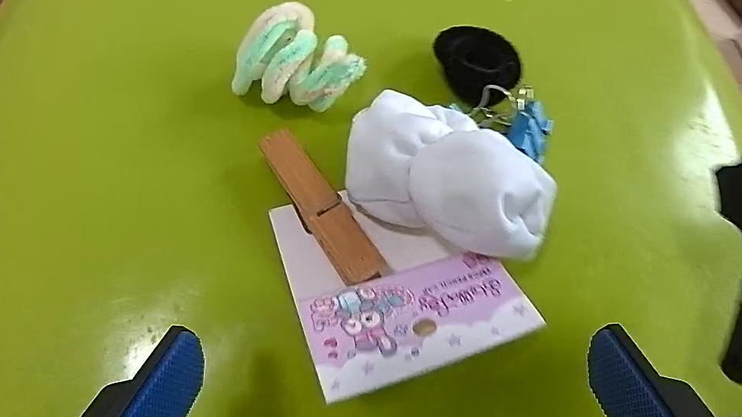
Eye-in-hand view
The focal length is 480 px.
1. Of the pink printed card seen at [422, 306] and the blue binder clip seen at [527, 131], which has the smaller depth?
the pink printed card
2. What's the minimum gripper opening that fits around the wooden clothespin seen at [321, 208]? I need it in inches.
Approximately 0.6 inches.
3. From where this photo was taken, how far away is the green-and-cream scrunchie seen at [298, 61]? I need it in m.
0.160 metres from the camera.
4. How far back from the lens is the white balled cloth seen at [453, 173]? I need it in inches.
Somewhere near 5.2 inches.
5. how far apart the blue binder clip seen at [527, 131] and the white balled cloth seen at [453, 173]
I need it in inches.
About 2.5 inches.
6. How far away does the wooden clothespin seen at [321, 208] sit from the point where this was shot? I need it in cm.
Around 15.2 centimetres.
